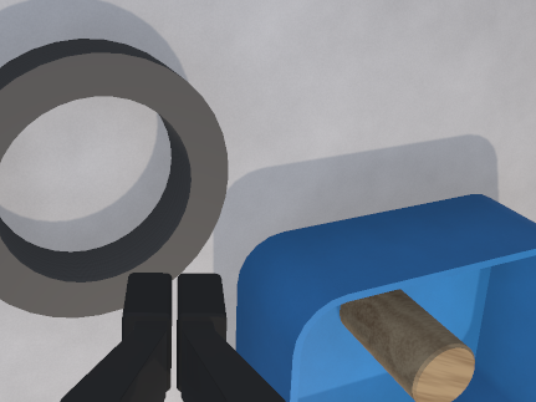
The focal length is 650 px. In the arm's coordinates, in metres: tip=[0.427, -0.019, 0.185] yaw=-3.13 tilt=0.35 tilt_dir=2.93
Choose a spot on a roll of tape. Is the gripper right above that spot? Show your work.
Roll of tape: pixel (111, 263)
Spot straight below the gripper: (68, 125)
Gap right in the image ≈ 0.012 m
Gap up in the image ≈ -0.056 m
Image right, in the arm's axes = (cos(yaw), sin(yaw)) = (cos(-3.13), sin(-3.13)) = (-1.000, -0.012)
Image up, in the arm's axes = (-sin(yaw), cos(yaw)) = (0.012, -1.000)
Move = gap right × image right + gap up × image up = 0.012 × (-1.000, -0.012) + (-0.056) × (0.012, -1.000) = (-0.013, 0.056) m
Target = tip + move = (0.427, -0.019) + (-0.013, 0.056) = (0.414, 0.037) m
Distance to move = √((-0.013)² + 0.056²) = 0.057 m
Lined up (within 0.02 m)? 0.057 ≥ 0.02, so no
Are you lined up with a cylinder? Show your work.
Cylinder: pixel (411, 346)
Spot straight below the gripper: (68, 125)
Gap right in the image ≈ 0.139 m
Gap up in the image ≈ -0.103 m
Image right, in the arm's axes = (cos(yaw), sin(yaw)) = (cos(-3.13), sin(-3.13)) = (-1.000, -0.012)
Image up, in the arm's axes = (-sin(yaw), cos(yaw)) = (0.012, -1.000)
Move = gap right × image right + gap up × image up = 0.139 × (-1.000, -0.012) + (-0.103) × (0.012, -1.000) = (-0.140, 0.101) m
Target = tip + move = (0.427, -0.019) + (-0.140, 0.101) = (0.287, 0.082) m
Distance to move = √((-0.140)² + 0.101²) = 0.173 m
Lined up (within 0.02 m)? 0.173 ≥ 0.02, so no
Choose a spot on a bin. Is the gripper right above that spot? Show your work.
Bin: pixel (399, 253)
Spot straight below the gripper: (68, 125)
Gap right in the image ≈ 0.140 m
Gap up in the image ≈ -0.065 m
Image right, in the arm's axes = (cos(yaw), sin(yaw)) = (cos(-3.13), sin(-3.13)) = (-1.000, -0.012)
Image up, in the arm's axes = (-sin(yaw), cos(yaw)) = (0.012, -1.000)
Move = gap right × image right + gap up × image up = 0.140 × (-1.000, -0.012) + (-0.065) × (0.012, -1.000) = (-0.141, 0.063) m
Target = tip + move = (0.427, -0.019) + (-0.141, 0.063) = (0.286, 0.044) m
Distance to move = √((-0.141)² + 0.063²) = 0.154 m
Lined up (within 0.02 m)? 0.154 ≥ 0.02, so no
